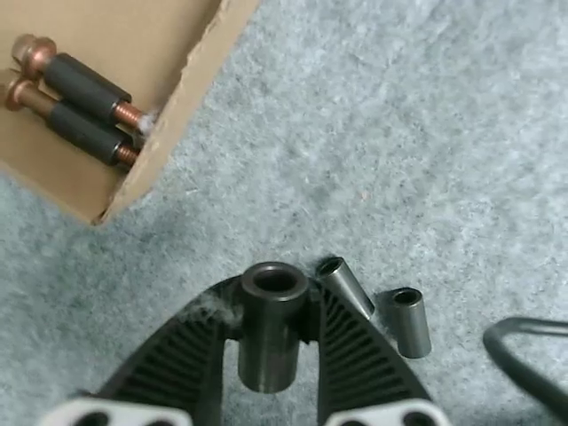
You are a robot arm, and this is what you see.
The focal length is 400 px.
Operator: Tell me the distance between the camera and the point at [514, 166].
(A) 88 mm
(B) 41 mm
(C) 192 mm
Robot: C
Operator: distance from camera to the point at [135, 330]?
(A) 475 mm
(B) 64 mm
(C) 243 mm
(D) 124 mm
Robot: C
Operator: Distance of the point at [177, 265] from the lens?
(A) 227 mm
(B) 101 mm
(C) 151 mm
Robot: A
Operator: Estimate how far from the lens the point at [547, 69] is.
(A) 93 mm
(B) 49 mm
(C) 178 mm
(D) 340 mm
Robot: C
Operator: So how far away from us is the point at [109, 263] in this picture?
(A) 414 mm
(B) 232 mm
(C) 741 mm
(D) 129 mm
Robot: B
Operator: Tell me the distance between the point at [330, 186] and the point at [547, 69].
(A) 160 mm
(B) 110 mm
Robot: B
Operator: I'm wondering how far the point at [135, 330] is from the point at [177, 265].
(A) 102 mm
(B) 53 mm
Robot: B
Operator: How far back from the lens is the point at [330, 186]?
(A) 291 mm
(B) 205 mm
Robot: B
